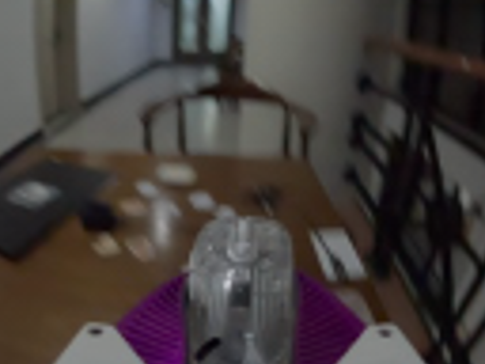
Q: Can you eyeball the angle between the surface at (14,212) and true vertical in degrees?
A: 89
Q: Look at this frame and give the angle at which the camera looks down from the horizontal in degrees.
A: 26
